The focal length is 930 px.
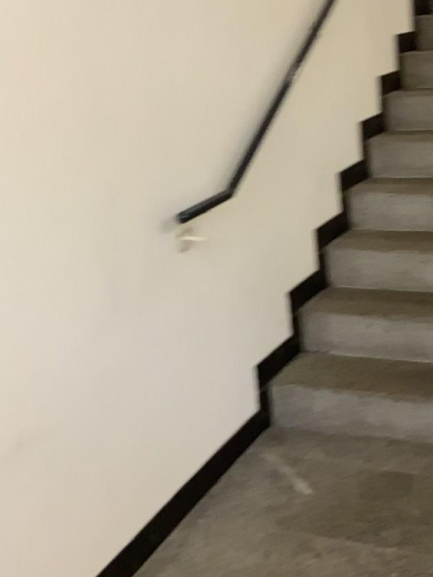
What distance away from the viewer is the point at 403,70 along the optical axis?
4.61m

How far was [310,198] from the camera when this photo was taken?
351 cm

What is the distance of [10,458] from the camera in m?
2.05

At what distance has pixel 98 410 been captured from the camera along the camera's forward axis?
234cm

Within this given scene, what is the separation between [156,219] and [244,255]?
57 cm

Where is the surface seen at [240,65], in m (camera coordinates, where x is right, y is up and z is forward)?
(0.07, 0.70, 2.93)

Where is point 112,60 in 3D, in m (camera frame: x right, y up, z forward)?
(-0.26, 0.56, 2.30)

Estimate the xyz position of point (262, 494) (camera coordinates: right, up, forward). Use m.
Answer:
(0.14, -0.61, 2.80)

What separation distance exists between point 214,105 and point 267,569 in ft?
4.35

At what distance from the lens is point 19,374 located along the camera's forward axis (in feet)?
6.77

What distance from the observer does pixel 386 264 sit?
3539mm

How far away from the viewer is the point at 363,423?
3041 millimetres

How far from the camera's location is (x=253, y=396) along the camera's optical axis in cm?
316

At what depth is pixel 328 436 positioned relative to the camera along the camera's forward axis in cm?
309
